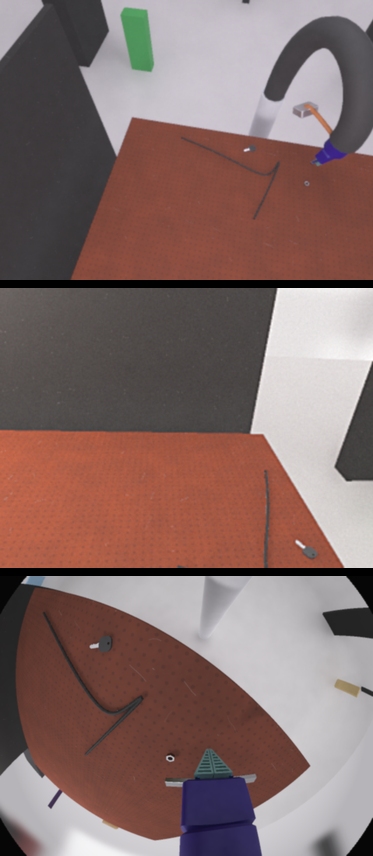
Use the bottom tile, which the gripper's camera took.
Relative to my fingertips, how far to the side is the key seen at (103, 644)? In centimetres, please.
14.3 cm left.

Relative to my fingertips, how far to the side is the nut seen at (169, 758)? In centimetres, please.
5.7 cm left.

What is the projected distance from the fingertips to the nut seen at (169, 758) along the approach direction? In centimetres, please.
Around 2.6 cm.

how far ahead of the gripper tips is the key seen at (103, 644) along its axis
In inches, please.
Around 1.8 in.

